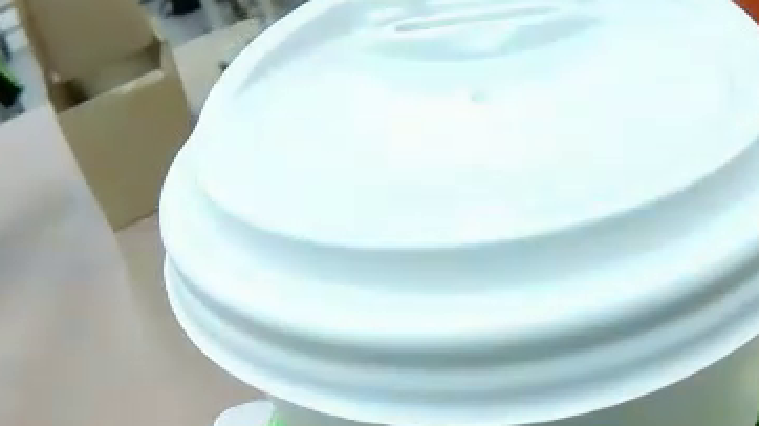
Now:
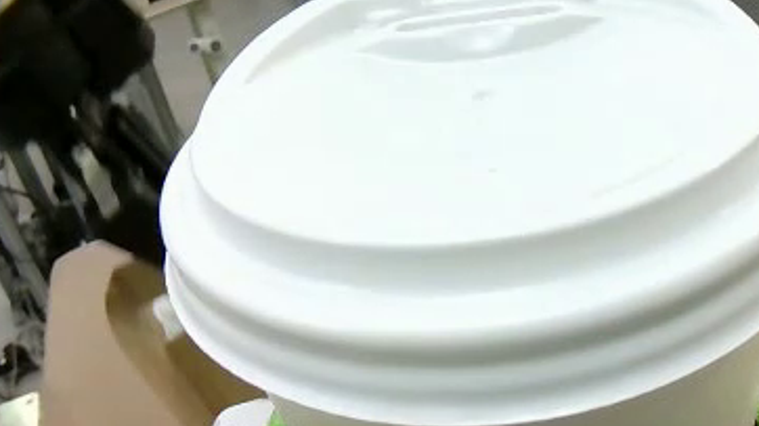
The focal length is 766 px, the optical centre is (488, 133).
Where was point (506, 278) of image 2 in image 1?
moved
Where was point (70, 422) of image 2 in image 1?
out of view
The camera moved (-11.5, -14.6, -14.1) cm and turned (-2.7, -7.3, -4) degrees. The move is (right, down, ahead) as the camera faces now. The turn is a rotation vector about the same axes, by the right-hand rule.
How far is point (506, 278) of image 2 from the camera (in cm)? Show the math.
Match in image 1: it moved, so can't triangulate
Depth by eye ≈ 6.7 cm
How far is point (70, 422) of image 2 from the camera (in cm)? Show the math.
Match in image 1: out of view, so can't triangulate
Depth by eye ≈ 60.4 cm
